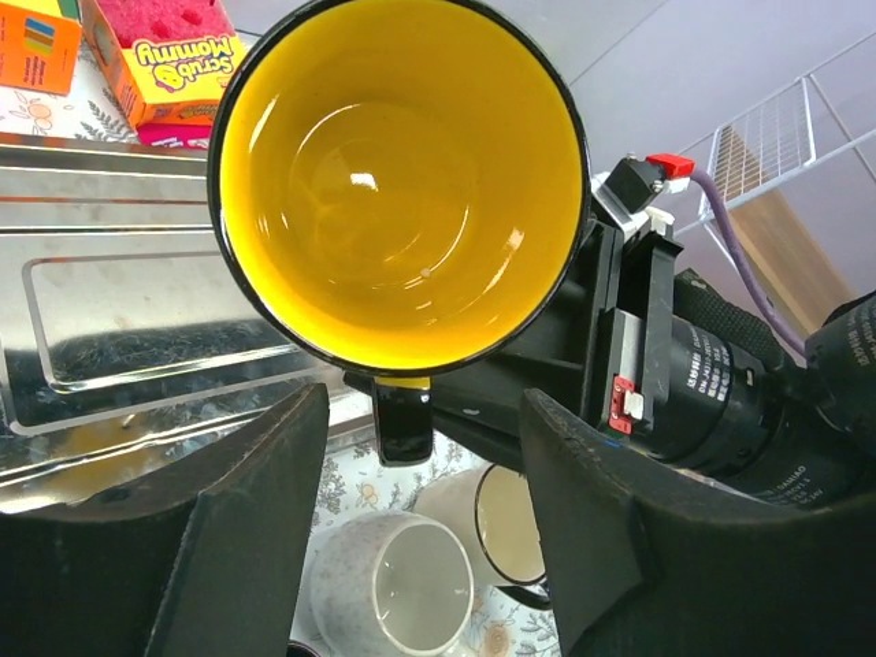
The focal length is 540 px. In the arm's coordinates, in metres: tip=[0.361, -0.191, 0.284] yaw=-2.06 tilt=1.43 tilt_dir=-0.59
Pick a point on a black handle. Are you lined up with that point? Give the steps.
Black handle: at (403, 409)
Where the gripper would land if lowered vertically: (417, 400)
Gap right in the image ≈ -0.002 m
Gap up in the image ≈ -0.001 m
Image right, in the arm's axes = (cos(yaw), sin(yaw)) = (cos(-2.06), sin(-2.06)) = (-0.470, -0.883)
Image up, in the arm's axes = (-sin(yaw), cos(yaw)) = (0.883, -0.470)
Move = gap right × image right + gap up × image up = -0.002 × (-0.470, -0.883) + (-0.001) × (0.883, -0.470) = (0.000, 0.002) m
New position = tip + move = (0.361, -0.191) + (0.000, 0.002) = (0.361, -0.189) m
Distance to move = √(0.000² + 0.002²) = 0.002 m
Lined up (within 0.02 m)? 0.002 < 0.02, so yes
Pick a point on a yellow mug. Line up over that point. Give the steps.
Yellow mug: at (400, 181)
Where the gripper would land if lowered vertically: (417, 400)
Gap right in the image ≈ -0.022 m
Gap up in the image ≈ 0.056 m
Image right, in the arm's axes = (cos(yaw), sin(yaw)) = (cos(-2.06), sin(-2.06)) = (-0.470, -0.883)
Image up, in the arm's axes = (-sin(yaw), cos(yaw)) = (0.883, -0.470)
Move = gap right × image right + gap up × image up = -0.022 × (-0.470, -0.883) + 0.056 × (0.883, -0.470) = (0.060, -0.007) m
New position = tip + move = (0.361, -0.191) + (0.060, -0.007) = (0.421, -0.198) m
Distance to move = √(0.060² + (-0.007)²) = 0.060 m
Lined up before moving (within 0.02 m)? 0.060 ≥ 0.02, so no
